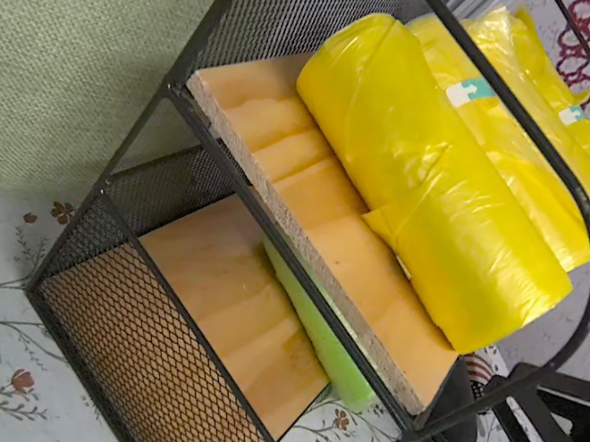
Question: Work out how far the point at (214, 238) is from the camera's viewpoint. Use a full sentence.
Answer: The point at (214, 238) is at a depth of 40.9 cm.

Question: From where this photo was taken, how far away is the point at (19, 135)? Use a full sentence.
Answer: The scene depth at the point at (19, 135) is 27.6 cm.

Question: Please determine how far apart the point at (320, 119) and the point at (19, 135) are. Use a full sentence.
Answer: The distance from the point at (320, 119) to the point at (19, 135) is 13.9 cm.

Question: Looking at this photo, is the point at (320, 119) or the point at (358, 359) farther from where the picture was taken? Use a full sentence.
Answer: Seen from the camera, of the point at (320, 119) and the point at (358, 359) the further one is the point at (320, 119).

